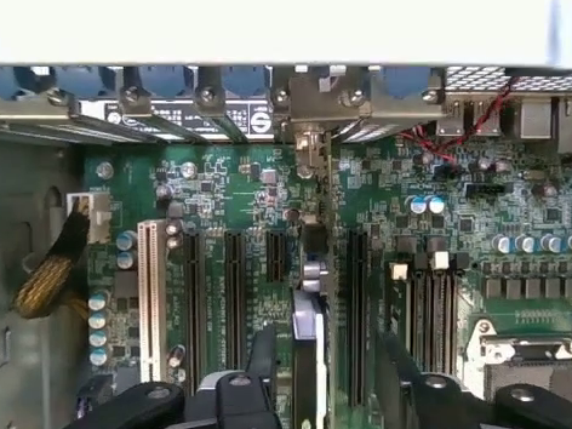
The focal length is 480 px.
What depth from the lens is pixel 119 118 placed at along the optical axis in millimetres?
145

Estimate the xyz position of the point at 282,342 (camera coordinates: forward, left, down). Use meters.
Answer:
(0.244, 0.001, 0.065)

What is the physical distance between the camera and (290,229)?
242 millimetres

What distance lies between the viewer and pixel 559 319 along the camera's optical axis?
24.8 cm

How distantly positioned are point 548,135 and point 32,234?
0.762 feet

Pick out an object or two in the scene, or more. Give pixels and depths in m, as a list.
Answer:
- motherboard (486, 206): 0.243 m

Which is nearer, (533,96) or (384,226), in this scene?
(533,96)

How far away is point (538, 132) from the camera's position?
0.698ft

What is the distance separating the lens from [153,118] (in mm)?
138

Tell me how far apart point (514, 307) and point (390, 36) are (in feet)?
0.672

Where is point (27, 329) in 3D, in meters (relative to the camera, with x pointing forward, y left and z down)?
(0.200, 0.108, 0.048)

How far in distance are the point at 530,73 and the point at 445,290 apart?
15.1 centimetres

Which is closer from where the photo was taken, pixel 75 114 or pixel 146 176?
pixel 75 114

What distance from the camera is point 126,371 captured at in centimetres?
24.1

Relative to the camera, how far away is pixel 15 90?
4.66 inches

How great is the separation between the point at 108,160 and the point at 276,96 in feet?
0.461

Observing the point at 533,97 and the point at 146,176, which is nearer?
the point at 533,97

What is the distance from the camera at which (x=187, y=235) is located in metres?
0.237
